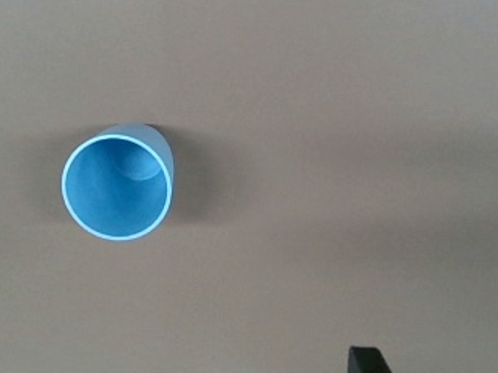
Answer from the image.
Query: How far do I shift left or right to line up with the light-blue cup (inches)?
Result: Left by 2.8 inches
Query: In the direction the gripper is pointing, how far off is the light-blue cup (inches)?
Result: Approx. 14.1 inches
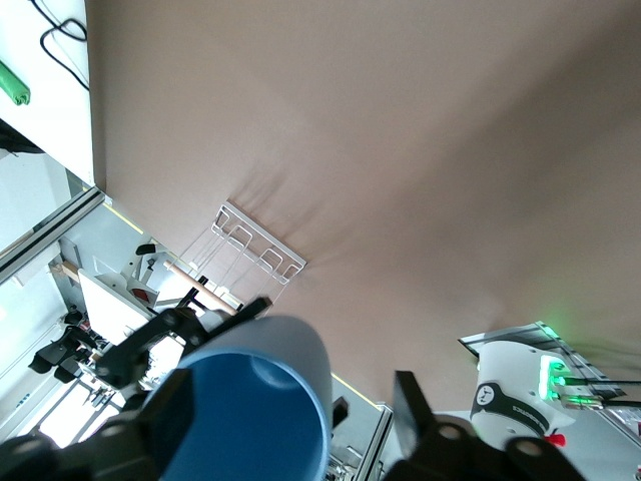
Query: How far do I shift left or right to line up with the light-blue cup (inches)?
Result: Left by 1.1 inches
Query: In the direction the gripper is pointing, how far off is the light-blue cup (inches)?
Result: Approx. 3.2 inches
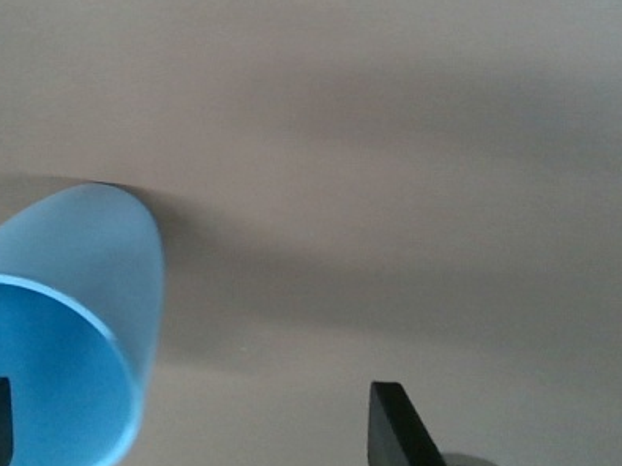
Query: How far do I shift left or right to line up with the light-blue cup (inches)?
Result: Left by 2.9 inches
Query: In the direction the gripper is pointing, how far off is the light-blue cup (inches)?
Result: Approx. 3.0 inches
